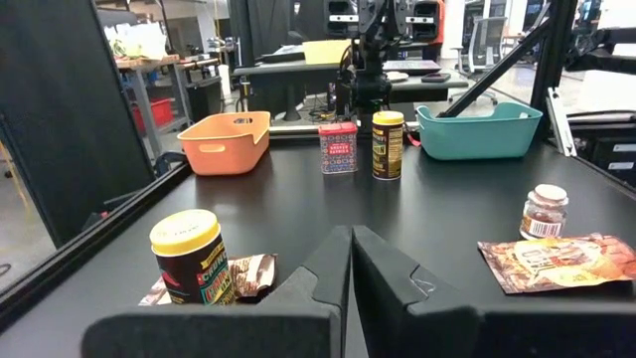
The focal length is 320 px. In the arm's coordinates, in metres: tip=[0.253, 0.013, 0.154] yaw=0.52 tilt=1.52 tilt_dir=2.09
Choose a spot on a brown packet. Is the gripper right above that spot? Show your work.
Brown packet: pixel (549, 264)
Where the gripper would land: below the picture
Error right in the picture ~ 0.209 m
Error up in the picture ~ 0.168 m
Picture right, in the arm's axes = (cos(yaw), sin(yaw)) = (cos(0.52), sin(0.52)) = (0.868, 0.497)
Picture up, in the arm's axes = (-sin(yaw), cos(yaw)) = (-0.497, 0.868)
Move = error right * picture right + error up * picture up = 0.209 * (0.868, 0.497) + 0.168 * (-0.497, 0.868) = (0.098, 0.250) m
Target = tip + move = (0.253, 0.013) + (0.098, 0.250) = (0.351, 0.263) m
Length of the move = sqrt(0.098**2 + 0.250**2) = 0.269 m
Lined up (within 0.02 m)? 0.269 >= 0.02, so no
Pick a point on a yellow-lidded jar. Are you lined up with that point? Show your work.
Yellow-lidded jar: pixel (186, 240)
Where the gripper would land: below the picture
Error right in the picture ~ -0.109 m
Error up in the picture ~ 0.100 m
Picture right, in the arm's axes = (cos(yaw), sin(yaw)) = (cos(0.52), sin(0.52)) = (0.868, 0.497)
Picture up, in the arm's axes = (-sin(yaw), cos(yaw)) = (-0.497, 0.868)
Move = error right * picture right + error up * picture up = -0.109 * (0.868, 0.497) + 0.100 * (-0.497, 0.868) = (-0.144, 0.033) m
Target = tip + move = (0.253, 0.013) + (-0.144, 0.033) = (0.109, 0.046) m
Length of the move = sqrt((-0.144)**2 + 0.033**2) = 0.148 m
Lined up (within 0.02 m)? 0.148 >= 0.02, so no
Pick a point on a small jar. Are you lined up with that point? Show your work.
Small jar: pixel (544, 209)
Where the gripper would land: below the picture
Error right in the picture ~ 0.227 m
Error up in the picture ~ 0.216 m
Picture right, in the arm's axes = (cos(yaw), sin(yaw)) = (cos(0.52), sin(0.52)) = (0.868, 0.497)
Picture up, in the arm's axes = (-sin(yaw), cos(yaw)) = (-0.497, 0.868)
Move = error right * picture right + error up * picture up = 0.227 * (0.868, 0.497) + 0.216 * (-0.497, 0.868) = (0.090, 0.300) m
Target = tip + move = (0.253, 0.013) + (0.090, 0.300) = (0.343, 0.313) m
Length of the move = sqrt(0.090**2 + 0.300**2) = 0.313 m
Lined up (within 0.02 m)? 0.313 >= 0.02, so no
